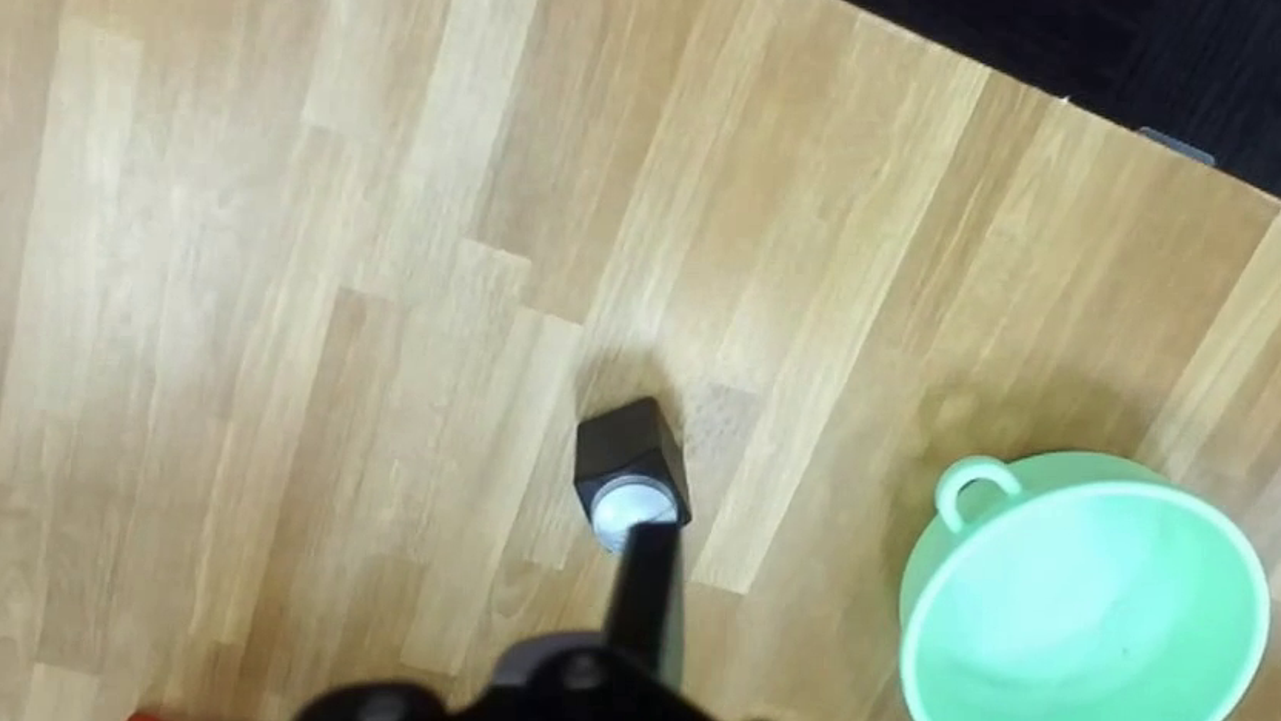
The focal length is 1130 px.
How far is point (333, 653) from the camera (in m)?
0.503
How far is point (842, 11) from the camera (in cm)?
41.1
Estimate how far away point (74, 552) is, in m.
0.468
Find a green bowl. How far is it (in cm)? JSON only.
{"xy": [1083, 578], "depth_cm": 52.3}
